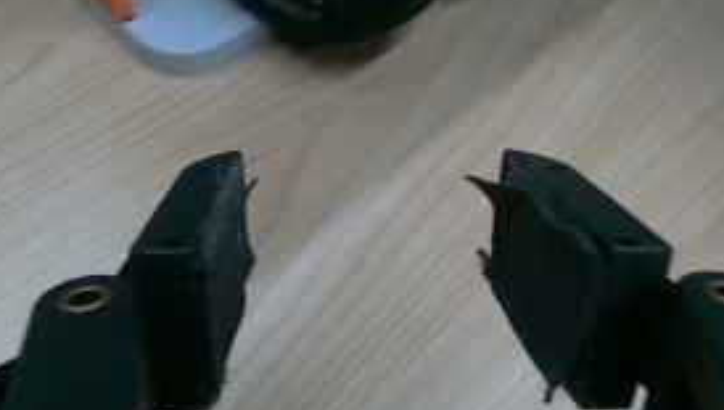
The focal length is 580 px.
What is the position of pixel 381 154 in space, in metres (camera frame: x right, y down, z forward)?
(0.007, -0.019, 0.218)

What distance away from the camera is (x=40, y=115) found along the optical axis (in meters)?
0.202

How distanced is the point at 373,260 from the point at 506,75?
0.112m

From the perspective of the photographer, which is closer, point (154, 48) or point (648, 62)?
point (154, 48)

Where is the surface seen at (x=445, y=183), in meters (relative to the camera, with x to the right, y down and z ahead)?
(0.031, -0.008, 0.216)

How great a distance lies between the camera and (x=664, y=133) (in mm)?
250

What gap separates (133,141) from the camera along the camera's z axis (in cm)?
20.3

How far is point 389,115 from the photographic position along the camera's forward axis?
0.230 m

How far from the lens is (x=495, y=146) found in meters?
0.230

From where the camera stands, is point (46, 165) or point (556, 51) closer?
point (46, 165)

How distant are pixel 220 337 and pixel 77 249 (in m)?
0.117

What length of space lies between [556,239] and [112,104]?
7.03 inches

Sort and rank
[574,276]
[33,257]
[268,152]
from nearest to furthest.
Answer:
[574,276] → [33,257] → [268,152]

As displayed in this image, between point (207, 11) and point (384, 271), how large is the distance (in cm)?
12.8

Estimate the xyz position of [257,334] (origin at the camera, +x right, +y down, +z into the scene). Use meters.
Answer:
(-0.032, 0.040, 0.173)

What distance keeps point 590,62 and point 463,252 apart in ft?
0.411

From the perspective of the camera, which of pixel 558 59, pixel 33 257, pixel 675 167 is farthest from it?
pixel 558 59

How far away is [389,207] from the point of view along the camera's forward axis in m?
0.206

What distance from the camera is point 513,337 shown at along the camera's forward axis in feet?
0.615

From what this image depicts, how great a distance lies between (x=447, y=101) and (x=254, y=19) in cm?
8.5

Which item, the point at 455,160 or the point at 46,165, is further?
the point at 455,160

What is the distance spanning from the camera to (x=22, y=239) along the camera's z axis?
0.578 feet

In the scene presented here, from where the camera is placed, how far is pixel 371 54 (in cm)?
24.6
